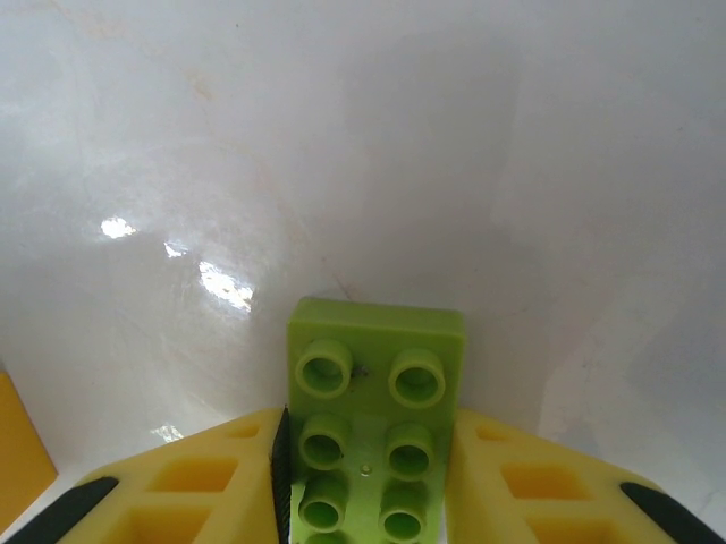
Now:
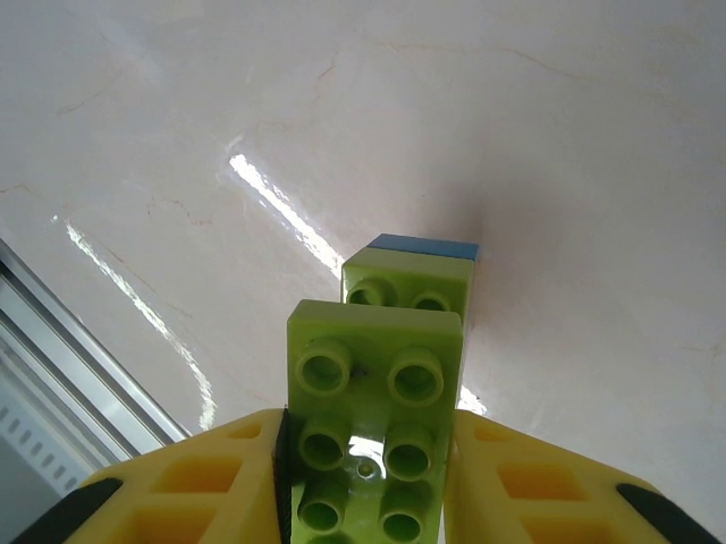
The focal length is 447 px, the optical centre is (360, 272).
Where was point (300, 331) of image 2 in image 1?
moved
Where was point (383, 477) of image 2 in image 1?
moved
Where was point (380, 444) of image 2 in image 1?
moved
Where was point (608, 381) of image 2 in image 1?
hidden
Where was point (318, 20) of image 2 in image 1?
out of view
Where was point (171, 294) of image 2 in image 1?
out of view
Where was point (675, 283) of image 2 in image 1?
[262, 321]
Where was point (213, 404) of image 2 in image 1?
out of view
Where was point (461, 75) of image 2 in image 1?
out of view
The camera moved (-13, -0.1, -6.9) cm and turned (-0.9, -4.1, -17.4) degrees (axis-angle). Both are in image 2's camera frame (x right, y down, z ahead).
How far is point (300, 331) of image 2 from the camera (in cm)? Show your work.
Match in image 1: it moved, so can't triangulate
Depth by eye ≈ 8.2 cm
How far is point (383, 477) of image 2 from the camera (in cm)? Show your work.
Match in image 1: it moved, so can't triangulate
Depth by eye ≈ 8.7 cm
